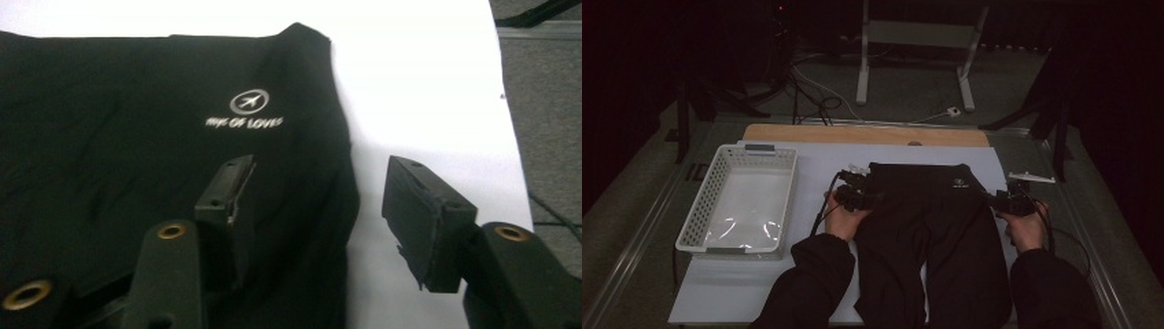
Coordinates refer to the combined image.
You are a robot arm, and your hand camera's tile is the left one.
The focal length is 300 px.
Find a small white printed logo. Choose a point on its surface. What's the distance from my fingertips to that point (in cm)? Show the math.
Where the fingertips would meet: pixel (314, 181), depth ≈ 11.2 cm
Small white printed logo: pixel (249, 111), depth ≈ 18.5 cm
Ahead = object depth − fingertip depth = 18.5 − 11.2 = 7.3 cm
Right of the fingertips ≈ -3.4 cm
Down from the fingertips ≈ -3.9 cm
Distance = √(ahead² + right² + down²) = √(7.3² + (-3.4)² + (-3.9)²) = 8.9 cm
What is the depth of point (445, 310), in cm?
11.9
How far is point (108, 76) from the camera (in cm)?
22.3
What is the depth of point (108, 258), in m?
0.145
